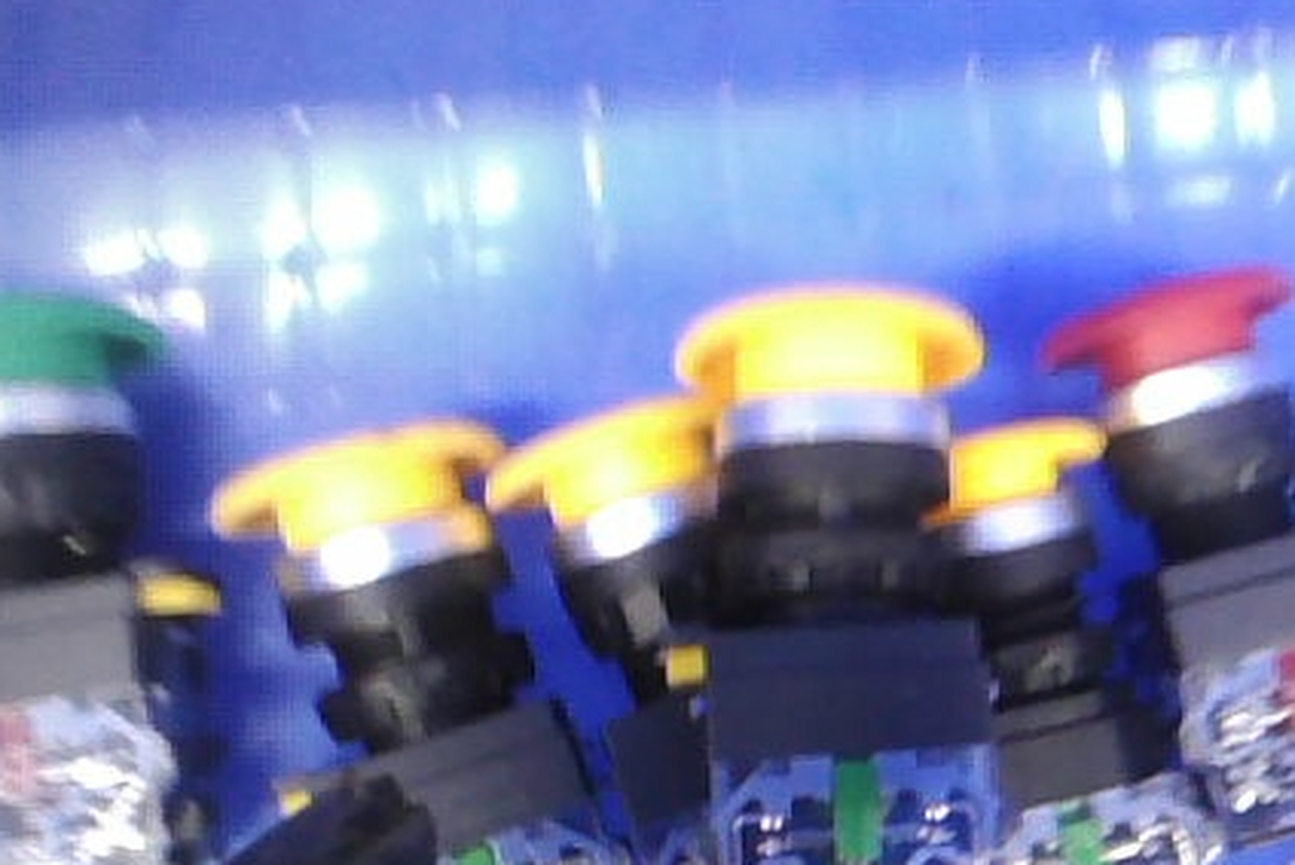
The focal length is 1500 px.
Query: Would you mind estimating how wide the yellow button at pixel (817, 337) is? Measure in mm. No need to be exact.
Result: 12 mm
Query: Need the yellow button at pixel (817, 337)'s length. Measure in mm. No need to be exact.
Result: 37 mm
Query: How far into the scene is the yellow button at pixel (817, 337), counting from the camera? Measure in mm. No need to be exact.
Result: 178 mm
